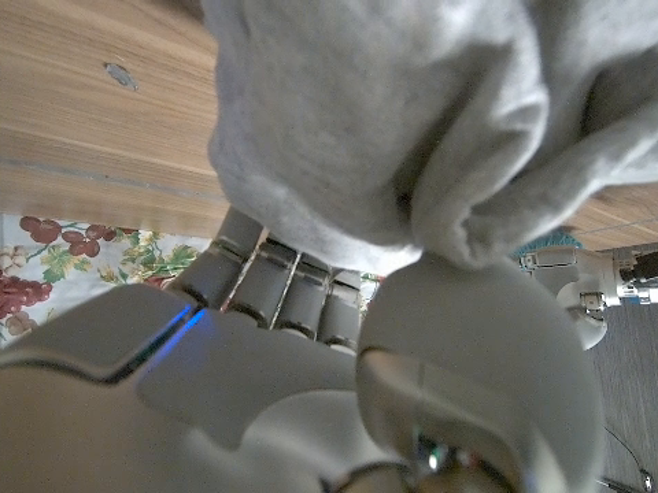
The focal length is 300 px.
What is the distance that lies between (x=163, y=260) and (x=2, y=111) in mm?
395

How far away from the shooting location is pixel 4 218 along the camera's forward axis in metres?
0.543

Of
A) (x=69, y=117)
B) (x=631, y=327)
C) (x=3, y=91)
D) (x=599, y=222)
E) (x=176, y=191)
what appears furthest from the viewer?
(x=631, y=327)

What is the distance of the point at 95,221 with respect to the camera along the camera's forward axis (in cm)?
57.0

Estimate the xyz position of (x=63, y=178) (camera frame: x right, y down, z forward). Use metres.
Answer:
(-0.340, -0.080, 0.399)

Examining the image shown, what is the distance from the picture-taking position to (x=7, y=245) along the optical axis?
538mm

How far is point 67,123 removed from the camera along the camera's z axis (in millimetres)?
285

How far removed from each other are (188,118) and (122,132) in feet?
0.245

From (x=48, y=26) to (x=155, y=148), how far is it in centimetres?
13.8

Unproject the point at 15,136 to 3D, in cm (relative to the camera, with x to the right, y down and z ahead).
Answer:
(-30.4, -9.9, 30.4)

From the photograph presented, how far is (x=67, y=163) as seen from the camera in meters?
0.358

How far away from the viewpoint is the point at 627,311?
1.529 m

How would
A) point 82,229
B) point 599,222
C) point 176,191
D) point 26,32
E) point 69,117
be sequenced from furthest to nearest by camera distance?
point 82,229, point 599,222, point 176,191, point 69,117, point 26,32

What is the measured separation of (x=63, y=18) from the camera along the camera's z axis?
18.3cm

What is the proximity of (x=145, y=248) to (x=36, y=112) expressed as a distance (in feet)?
1.298

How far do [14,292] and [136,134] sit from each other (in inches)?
17.99

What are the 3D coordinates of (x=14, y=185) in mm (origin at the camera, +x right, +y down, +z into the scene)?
(-426, -76, 422)

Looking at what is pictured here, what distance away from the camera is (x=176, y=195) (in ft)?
1.472

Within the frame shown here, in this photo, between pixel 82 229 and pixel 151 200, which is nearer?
pixel 151 200

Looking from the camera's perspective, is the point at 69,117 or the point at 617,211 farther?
the point at 617,211

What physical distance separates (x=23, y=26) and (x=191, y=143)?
0.133m

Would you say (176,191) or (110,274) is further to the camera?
(110,274)

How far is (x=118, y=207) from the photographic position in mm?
497
